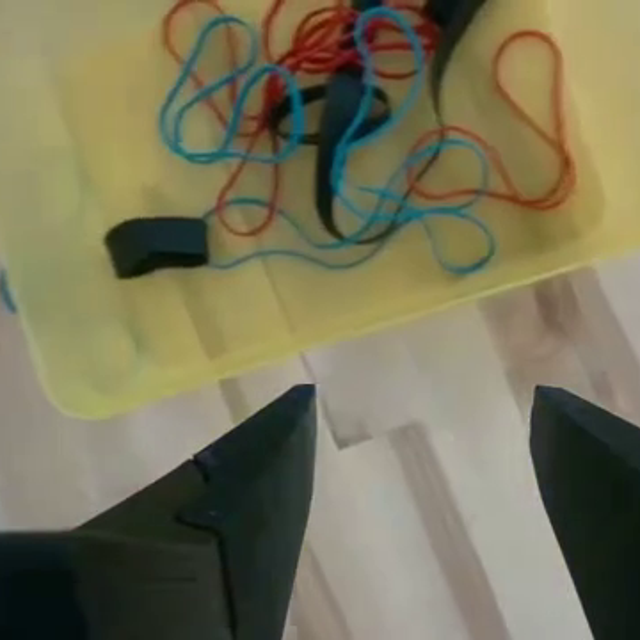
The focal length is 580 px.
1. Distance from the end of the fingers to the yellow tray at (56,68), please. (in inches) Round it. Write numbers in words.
Eleven inches.
